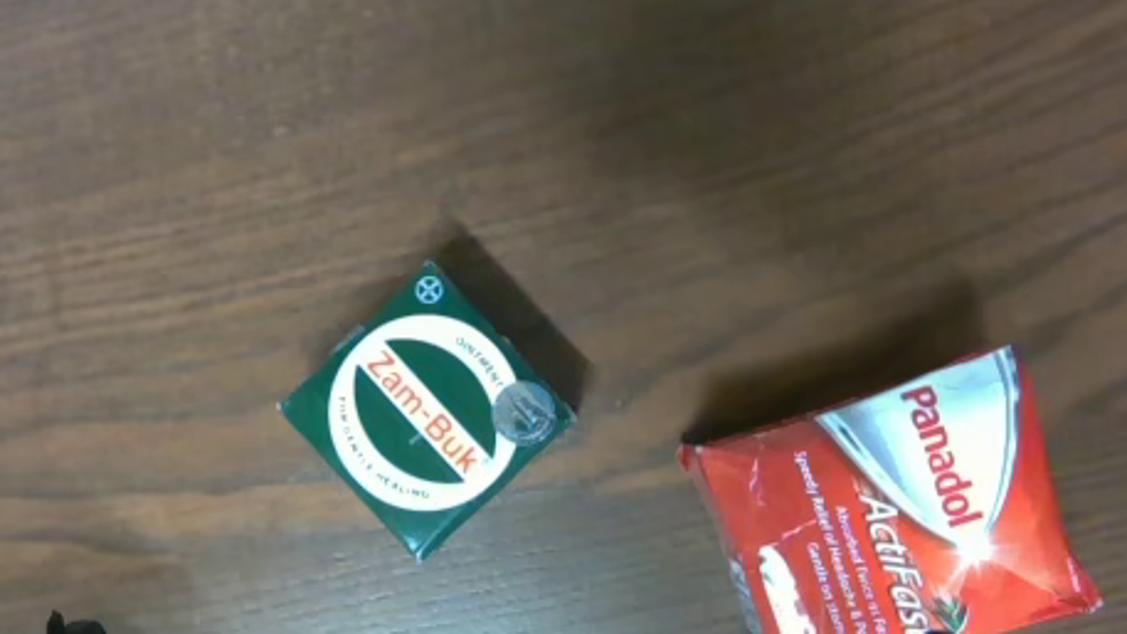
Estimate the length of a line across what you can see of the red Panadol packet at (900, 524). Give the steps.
Real size ≈ 8.4 cm
Edges: (734, 578), (1049, 477)
Size in pixels = √((1049 − 734)² + (578 − 477)²) = 331 px
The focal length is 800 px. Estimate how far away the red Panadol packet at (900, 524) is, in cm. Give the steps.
Depth = focal length × real size ÷ size in pixels = 800 × 8.4 ÷ 331 = 20.3 cm
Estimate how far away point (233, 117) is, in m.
0.266
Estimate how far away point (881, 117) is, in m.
0.241
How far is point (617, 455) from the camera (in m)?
0.250
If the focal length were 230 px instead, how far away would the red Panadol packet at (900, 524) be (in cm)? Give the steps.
Depth = focal length × real size ÷ size in pixels = 230 × 8.4 ÷ 331 = 5.8 cm
